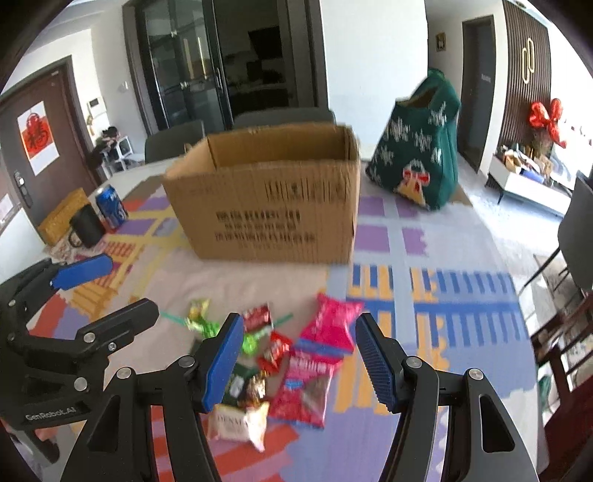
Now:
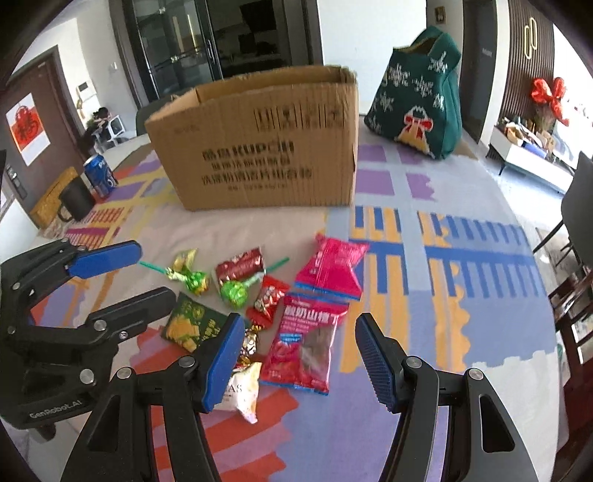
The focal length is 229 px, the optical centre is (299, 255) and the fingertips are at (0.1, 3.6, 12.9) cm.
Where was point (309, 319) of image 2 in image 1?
[310, 369]
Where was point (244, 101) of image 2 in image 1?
[256, 174]
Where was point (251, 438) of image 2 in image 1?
[259, 462]
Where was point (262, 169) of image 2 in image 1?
[271, 232]
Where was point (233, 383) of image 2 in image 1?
[247, 419]
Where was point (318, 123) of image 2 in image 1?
[323, 197]
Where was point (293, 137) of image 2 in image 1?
[300, 208]
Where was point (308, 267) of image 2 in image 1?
[310, 326]
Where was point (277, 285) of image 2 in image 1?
[283, 339]
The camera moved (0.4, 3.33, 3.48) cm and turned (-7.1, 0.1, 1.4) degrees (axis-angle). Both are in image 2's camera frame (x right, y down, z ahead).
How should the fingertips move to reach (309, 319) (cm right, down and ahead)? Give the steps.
In image 1: (310, 369)
Lens distortion: too large to triangulate
Estimated depth ≈ 17.8 cm
Right of the camera = (x − centre x) × depth ÷ focal length = (309 − 299) × 17.8 ÷ 229 = 0.8 cm
Down from the camera = (y − centre y) × depth ÷ focal length = (319 − 255) × 17.8 ÷ 229 = 5.0 cm
From the fingertips = (right, down, depth) − fingertips = (0.8, 5.0, 17.8) − (0.1, 3.6, 12.9) = (0.7, 1.4, 4.9) cm
Would closing now pinch that exact spot? no
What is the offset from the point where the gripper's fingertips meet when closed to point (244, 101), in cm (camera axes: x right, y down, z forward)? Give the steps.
In image 1: (256, 174)
Lens distortion: too large to triangulate
Estimated depth ≈ 16.8 cm
Right of the camera ≈ -5.0 cm
Down from the camera ≈ -13.9 cm
From the fingertips = (right, down, depth) − fingertips = (-5.0, -13.9, 16.8) − (0.1, 3.6, 12.9) = (-5.1, -17.5, 3.9) cm
Would closing now pinch that exact spot? no
